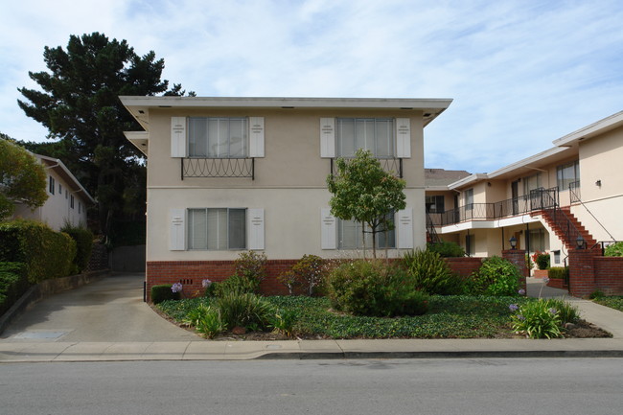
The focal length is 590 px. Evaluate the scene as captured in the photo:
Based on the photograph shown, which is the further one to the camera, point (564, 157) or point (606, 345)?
point (564, 157)

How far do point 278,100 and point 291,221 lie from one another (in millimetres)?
3816

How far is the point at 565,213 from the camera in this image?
25219mm

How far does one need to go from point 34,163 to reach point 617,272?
19996 millimetres

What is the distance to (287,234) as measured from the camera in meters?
18.5

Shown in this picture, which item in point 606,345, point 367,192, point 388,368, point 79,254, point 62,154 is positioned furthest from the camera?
point 62,154

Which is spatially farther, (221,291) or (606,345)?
(221,291)

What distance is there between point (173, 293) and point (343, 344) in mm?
6839

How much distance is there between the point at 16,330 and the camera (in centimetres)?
1376

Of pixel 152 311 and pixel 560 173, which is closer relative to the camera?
pixel 152 311

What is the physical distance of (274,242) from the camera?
60.2 feet

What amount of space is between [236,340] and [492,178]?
76.2 ft

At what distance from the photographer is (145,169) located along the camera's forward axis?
35500 millimetres

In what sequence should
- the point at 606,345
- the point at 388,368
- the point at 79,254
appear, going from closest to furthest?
the point at 388,368 < the point at 606,345 < the point at 79,254

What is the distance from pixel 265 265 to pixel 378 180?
4.59 metres

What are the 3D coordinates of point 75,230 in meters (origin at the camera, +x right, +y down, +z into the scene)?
(-9.66, 0.94, 24.02)

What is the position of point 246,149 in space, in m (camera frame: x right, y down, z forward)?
(-2.05, -1.83, 18.66)

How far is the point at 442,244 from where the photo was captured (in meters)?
19.0

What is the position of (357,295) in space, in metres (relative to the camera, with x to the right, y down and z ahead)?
(1.13, 2.14, 14.25)

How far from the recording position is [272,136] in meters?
18.7

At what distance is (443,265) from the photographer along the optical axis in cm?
1755

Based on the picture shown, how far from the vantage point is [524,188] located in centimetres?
3061

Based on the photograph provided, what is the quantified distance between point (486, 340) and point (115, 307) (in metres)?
10.2
